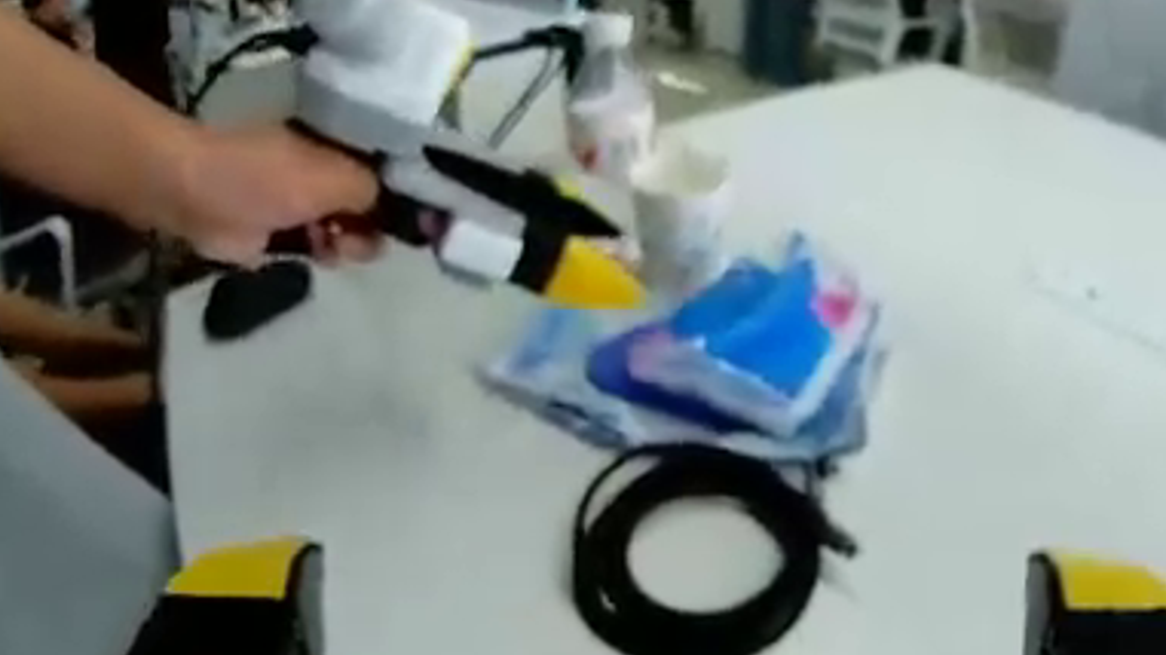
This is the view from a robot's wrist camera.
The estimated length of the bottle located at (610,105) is 5 in.
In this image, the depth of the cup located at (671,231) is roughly 16 in.
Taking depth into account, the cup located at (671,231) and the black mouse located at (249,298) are 13 in apart.
